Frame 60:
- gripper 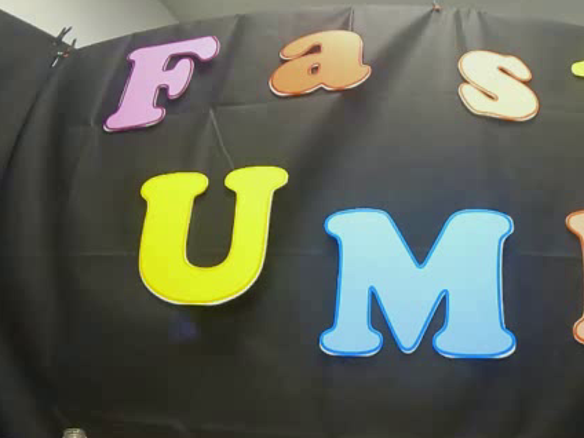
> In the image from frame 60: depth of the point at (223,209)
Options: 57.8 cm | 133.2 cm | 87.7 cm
87.7 cm
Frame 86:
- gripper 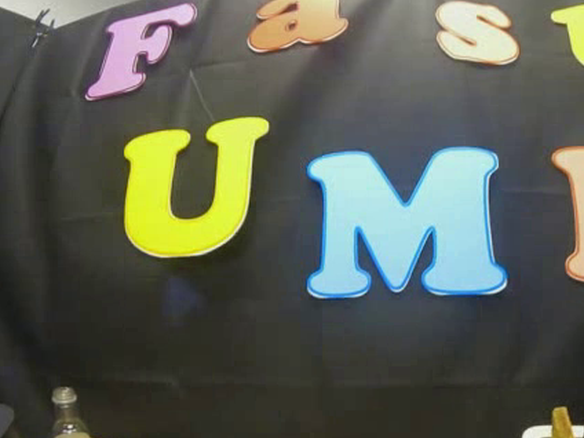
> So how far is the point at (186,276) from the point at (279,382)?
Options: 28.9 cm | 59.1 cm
28.9 cm
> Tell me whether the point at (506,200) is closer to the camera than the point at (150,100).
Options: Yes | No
Yes
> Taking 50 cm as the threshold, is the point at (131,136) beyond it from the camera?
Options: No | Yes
Yes
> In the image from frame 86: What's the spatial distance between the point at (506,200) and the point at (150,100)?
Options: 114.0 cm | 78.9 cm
78.9 cm
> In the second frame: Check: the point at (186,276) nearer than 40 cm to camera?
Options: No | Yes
No
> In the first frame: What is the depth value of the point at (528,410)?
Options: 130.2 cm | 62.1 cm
62.1 cm
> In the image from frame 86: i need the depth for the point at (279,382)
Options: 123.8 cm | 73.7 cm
73.7 cm
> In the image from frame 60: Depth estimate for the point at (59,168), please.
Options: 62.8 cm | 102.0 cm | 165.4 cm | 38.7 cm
102.0 cm
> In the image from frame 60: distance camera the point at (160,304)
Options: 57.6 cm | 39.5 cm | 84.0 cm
84.0 cm
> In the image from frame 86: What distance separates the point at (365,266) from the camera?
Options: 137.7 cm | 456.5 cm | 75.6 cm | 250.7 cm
75.6 cm
